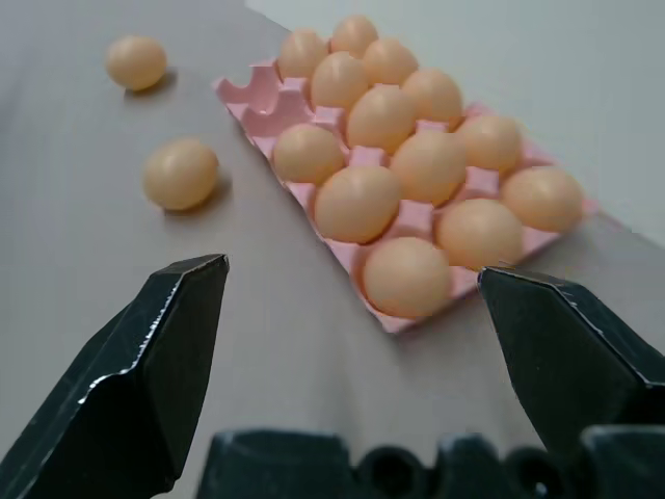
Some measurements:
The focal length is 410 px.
Question: Which is farther out, pixel x=602, y=411 or pixel x=443, y=158? Reply in plain English.
Answer: That would be pixel x=443, y=158.

Question: Estimate the distance between the camera and pixel x=535, y=325. Reply in plain English.
Answer: I'd say 7.9 centimeters.

Question: How much is the distance from pixel x=443, y=158 to pixel x=457, y=442? Reply in plain English.
Answer: The distance is about 18.1 centimeters.

Question: In this picture, how far from the camera is pixel x=457, y=442? Reply in plain English.
Answer: I'd estimate 5.4 centimeters.

Question: camera to pixel x=358, y=90 distance pls
Reply in plain English.
Answer: I'd say 26.4 centimeters.

